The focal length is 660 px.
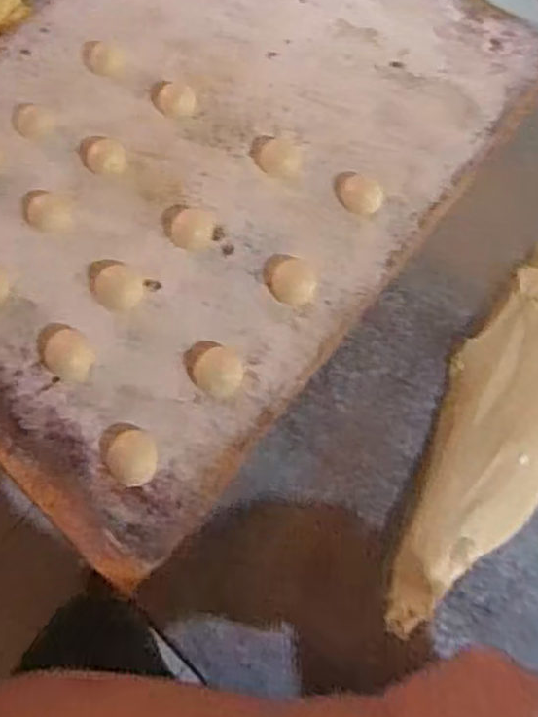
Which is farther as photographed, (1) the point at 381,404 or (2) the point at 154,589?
(1) the point at 381,404

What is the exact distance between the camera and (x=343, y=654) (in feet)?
1.80

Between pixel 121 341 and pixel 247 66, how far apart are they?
0.954ft

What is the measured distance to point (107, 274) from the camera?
1.747 feet

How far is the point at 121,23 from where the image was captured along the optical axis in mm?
583

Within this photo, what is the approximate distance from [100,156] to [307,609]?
389 millimetres

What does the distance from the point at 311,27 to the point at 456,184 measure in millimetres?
209

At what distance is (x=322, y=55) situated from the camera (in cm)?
60.0

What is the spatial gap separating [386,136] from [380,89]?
0.05 meters

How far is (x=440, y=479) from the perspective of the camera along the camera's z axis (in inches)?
22.25

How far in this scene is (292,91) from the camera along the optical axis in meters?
0.59

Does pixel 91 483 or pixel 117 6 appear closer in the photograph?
pixel 91 483

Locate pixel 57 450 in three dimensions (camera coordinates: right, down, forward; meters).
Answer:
(-0.157, 0.063, 0.505)

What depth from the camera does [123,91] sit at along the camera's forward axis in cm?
56.9

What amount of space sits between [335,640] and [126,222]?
34.4cm

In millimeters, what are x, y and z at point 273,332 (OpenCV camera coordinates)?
(2, -25, 542)

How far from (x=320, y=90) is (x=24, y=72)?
28.4cm

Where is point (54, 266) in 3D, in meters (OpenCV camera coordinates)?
(-0.178, -0.077, 0.530)

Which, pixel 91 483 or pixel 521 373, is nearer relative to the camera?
pixel 91 483

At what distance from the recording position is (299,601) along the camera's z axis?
55.4 centimetres

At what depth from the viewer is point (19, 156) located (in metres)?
0.54
